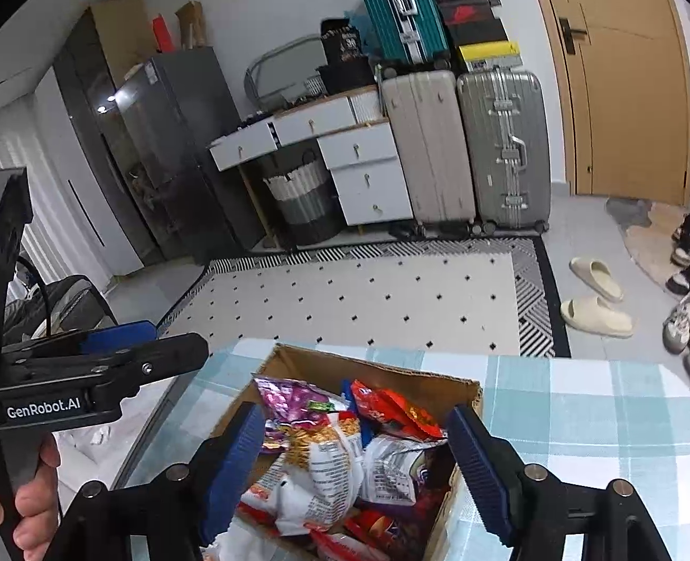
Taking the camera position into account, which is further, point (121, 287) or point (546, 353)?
point (121, 287)

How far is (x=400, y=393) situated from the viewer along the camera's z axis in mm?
255

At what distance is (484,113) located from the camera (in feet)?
3.95

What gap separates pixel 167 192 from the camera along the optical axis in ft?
6.86

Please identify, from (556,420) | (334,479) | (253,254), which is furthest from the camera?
(253,254)

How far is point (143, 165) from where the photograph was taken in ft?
6.57

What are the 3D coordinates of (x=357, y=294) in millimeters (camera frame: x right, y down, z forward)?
(56, 64, 1459)

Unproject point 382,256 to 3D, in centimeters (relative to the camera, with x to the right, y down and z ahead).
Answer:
(19.2, -12.6, 165.0)

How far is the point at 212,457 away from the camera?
0.260 feet

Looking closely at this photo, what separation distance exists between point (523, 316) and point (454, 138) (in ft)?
2.77

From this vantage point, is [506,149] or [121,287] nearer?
[506,149]

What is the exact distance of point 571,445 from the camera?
0.768 feet

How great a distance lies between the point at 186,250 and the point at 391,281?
180.3 cm

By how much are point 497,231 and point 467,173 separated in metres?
0.35

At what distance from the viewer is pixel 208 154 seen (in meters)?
1.88

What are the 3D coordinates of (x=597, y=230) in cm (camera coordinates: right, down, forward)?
(132.6, -31.9, 132.4)

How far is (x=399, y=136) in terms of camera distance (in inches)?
55.87

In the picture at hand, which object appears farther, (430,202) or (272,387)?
(430,202)

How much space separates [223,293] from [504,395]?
182.0cm

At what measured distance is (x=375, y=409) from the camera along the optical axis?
247mm

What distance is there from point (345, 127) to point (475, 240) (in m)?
0.85

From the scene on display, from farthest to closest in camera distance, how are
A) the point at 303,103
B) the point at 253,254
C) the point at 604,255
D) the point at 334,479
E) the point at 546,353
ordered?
the point at 253,254 → the point at 303,103 → the point at 604,255 → the point at 546,353 → the point at 334,479

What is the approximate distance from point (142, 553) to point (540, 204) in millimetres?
1791
